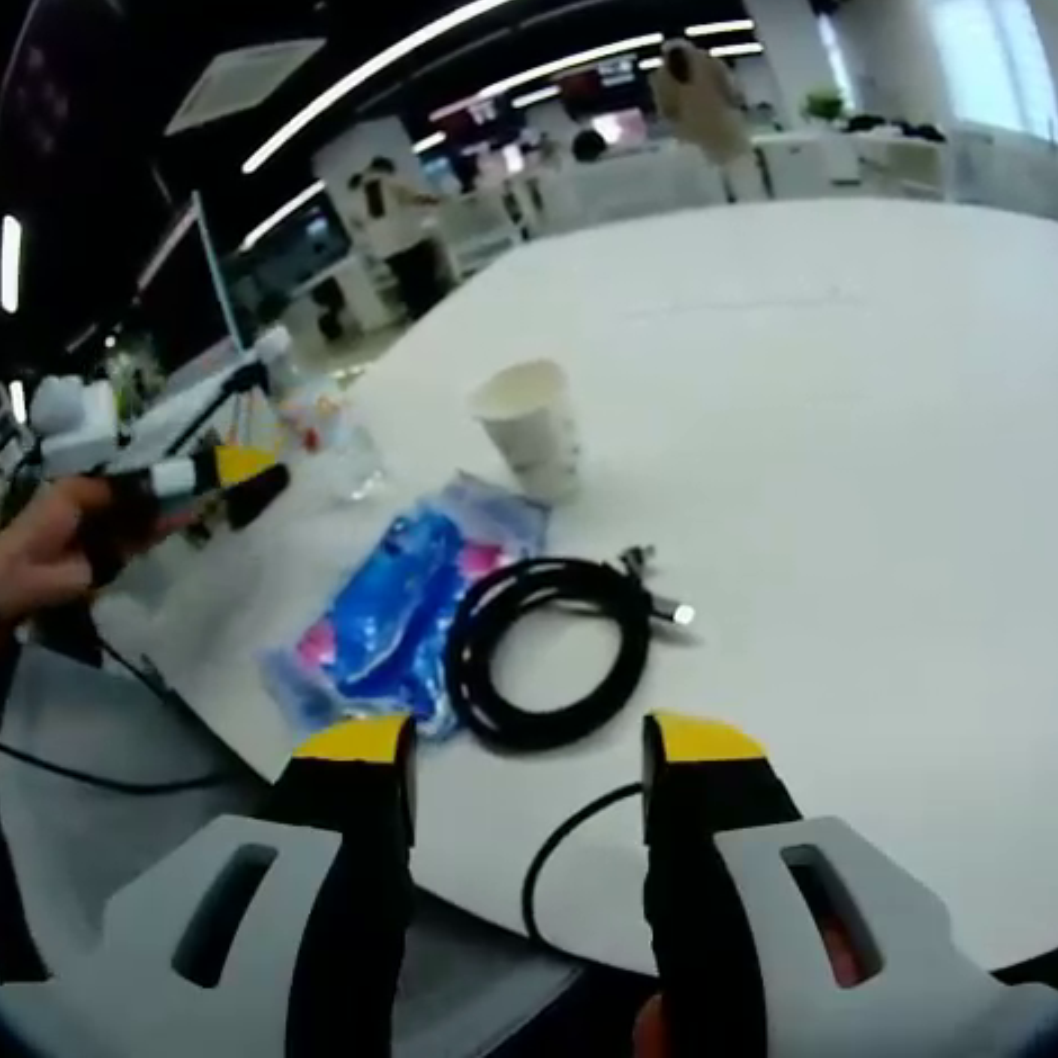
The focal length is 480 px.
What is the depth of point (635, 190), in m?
0.959
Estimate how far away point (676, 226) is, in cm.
79.0
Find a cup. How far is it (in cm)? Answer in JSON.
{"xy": [523, 404], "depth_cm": 29.2}
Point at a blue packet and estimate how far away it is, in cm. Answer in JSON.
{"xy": [368, 658], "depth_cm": 23.6}
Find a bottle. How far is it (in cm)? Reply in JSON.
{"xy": [307, 399], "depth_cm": 36.7}
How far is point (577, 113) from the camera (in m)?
2.456
